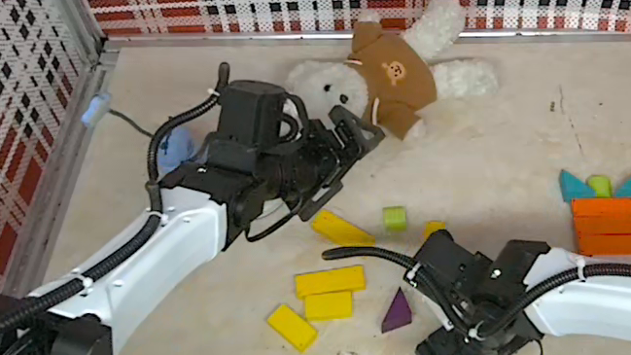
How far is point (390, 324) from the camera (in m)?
0.897
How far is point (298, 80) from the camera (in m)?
1.072
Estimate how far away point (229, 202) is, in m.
0.627
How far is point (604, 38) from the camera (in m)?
1.302
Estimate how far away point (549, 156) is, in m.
1.092
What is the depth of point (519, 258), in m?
0.648
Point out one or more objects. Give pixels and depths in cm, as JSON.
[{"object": "teal triangle block", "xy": [572, 189], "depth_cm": 102.5}, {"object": "yellow long block", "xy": [339, 280], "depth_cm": 95.0}, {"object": "yellow small block", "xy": [294, 328], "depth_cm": 90.6}, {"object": "yellow short block", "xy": [320, 306], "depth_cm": 91.5}]
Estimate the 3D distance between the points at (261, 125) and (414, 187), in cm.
39.1
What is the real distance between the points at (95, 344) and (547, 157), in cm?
77.4
